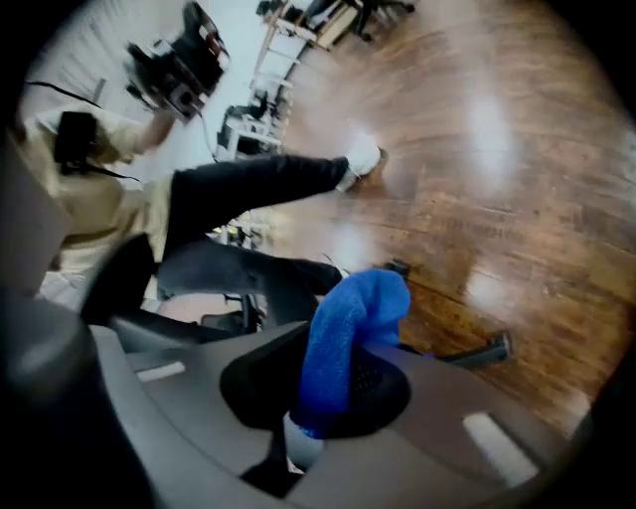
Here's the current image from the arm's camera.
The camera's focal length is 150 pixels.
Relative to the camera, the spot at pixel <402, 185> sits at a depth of 20.0 inches.
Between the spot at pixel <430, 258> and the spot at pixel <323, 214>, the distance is 28.9 inches.
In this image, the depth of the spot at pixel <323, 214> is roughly 40.0 inches.
